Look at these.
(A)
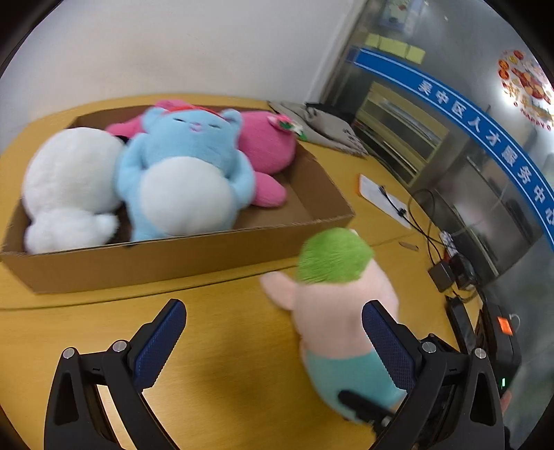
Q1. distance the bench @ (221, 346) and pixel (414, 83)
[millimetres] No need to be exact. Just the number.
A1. 997

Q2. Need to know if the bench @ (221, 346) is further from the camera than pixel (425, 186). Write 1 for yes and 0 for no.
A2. 0

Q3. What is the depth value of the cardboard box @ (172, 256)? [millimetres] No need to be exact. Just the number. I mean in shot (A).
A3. 191

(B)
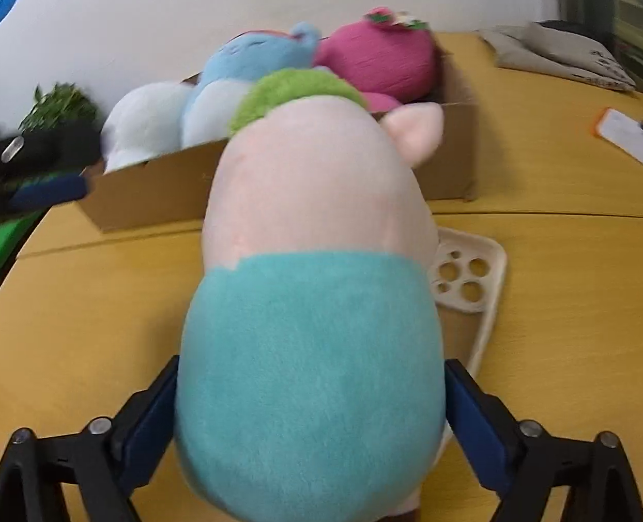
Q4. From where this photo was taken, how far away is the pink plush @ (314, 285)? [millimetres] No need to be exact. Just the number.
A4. 91

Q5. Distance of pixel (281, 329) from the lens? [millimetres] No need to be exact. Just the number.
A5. 85

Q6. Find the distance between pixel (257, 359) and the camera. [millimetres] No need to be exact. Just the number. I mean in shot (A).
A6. 201

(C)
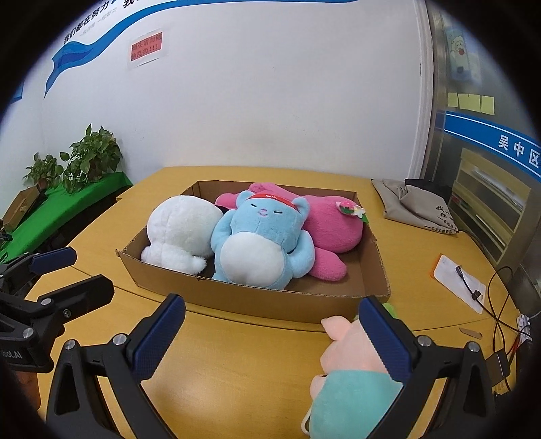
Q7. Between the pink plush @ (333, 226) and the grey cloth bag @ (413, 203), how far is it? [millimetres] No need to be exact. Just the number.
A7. 410

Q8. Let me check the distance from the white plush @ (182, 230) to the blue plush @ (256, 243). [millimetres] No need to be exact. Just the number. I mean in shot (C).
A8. 138

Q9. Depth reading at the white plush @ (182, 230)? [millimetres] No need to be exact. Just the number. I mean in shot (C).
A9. 338

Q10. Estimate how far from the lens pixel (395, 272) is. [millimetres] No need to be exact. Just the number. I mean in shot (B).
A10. 101

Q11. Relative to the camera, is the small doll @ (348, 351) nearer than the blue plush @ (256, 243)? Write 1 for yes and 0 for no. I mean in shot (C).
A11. 1

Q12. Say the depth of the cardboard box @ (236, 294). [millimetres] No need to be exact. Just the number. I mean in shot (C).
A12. 284

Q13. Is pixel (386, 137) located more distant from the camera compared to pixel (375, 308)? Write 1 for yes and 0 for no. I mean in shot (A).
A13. 1

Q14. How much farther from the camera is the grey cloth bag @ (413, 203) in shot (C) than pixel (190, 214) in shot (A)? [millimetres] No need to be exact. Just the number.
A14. 399

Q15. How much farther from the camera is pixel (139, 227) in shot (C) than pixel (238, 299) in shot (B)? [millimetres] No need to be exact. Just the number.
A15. 446

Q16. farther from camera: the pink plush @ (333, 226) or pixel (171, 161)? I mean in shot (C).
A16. pixel (171, 161)

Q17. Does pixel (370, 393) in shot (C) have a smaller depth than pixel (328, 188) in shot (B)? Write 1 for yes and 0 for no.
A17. 0

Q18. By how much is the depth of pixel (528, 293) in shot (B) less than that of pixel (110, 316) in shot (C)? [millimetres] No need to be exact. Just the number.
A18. 87

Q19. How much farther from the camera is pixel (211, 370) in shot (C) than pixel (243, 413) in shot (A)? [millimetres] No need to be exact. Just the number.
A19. 83

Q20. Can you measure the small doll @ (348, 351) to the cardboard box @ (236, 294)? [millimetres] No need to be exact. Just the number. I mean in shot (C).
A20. 169

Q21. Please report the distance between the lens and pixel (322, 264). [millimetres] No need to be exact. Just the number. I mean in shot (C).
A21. 385

